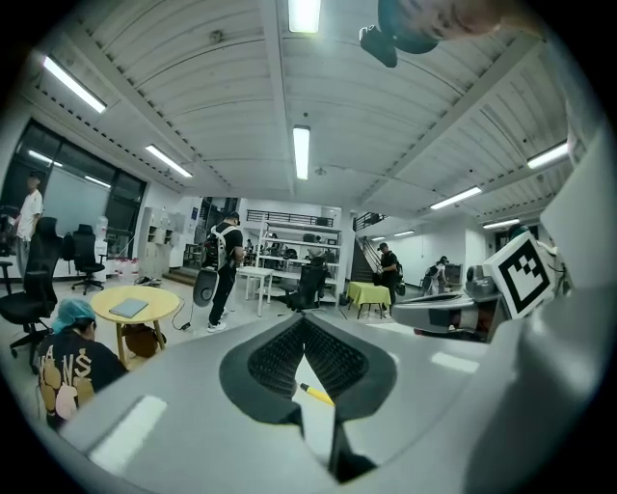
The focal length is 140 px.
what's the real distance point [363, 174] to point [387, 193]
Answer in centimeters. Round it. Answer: 108
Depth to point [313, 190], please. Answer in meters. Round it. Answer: 3.87
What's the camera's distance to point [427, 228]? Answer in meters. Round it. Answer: 4.59
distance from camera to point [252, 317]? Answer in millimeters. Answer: 2225
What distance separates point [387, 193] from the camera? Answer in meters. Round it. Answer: 3.35
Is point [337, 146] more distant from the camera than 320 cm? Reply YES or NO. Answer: NO
